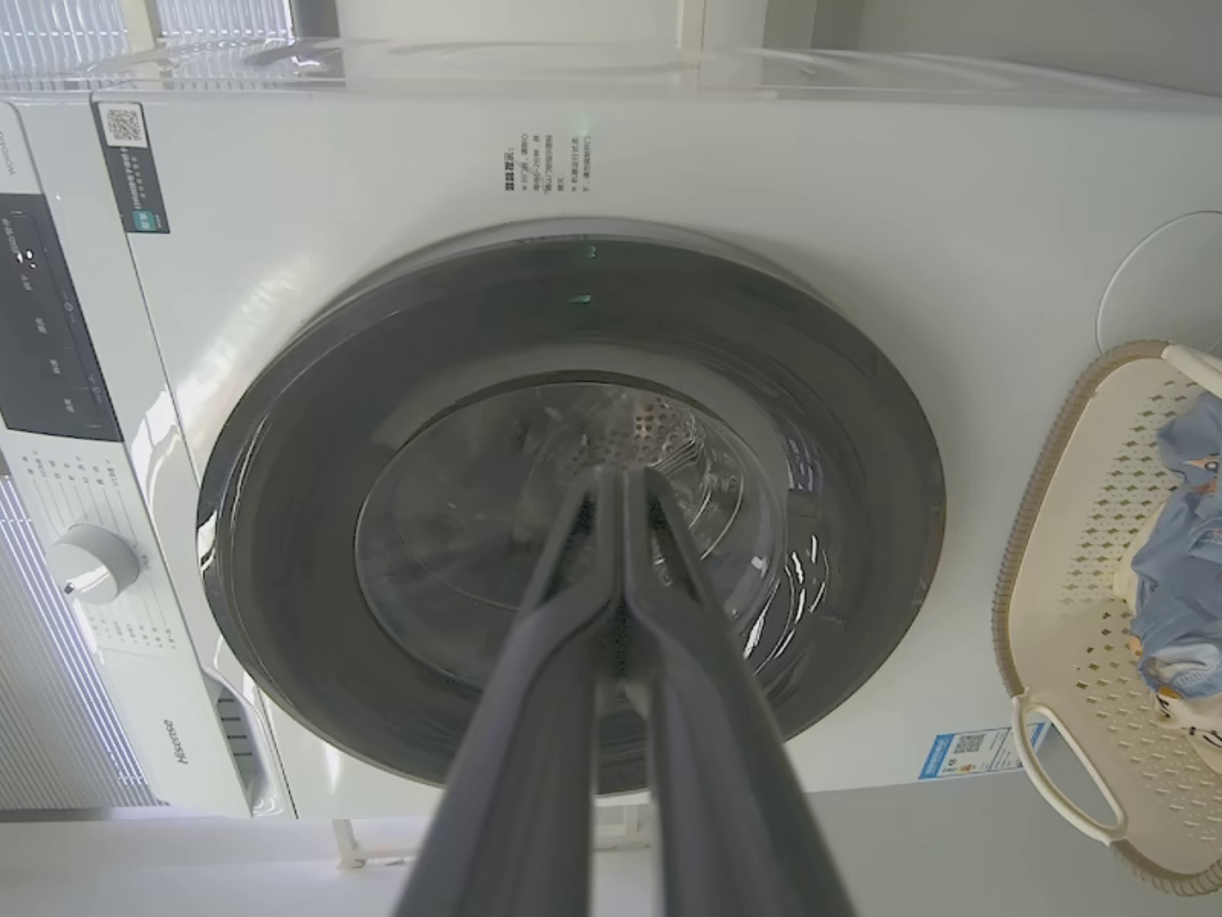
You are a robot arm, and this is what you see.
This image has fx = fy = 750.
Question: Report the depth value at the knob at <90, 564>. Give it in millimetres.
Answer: Around 496 mm.

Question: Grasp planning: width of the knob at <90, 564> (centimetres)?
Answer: Around 5.3 cm, I'd say.

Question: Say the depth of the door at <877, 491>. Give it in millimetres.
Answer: Maybe 475 mm.

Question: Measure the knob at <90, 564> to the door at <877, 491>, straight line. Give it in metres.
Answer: I get 0.517 m.

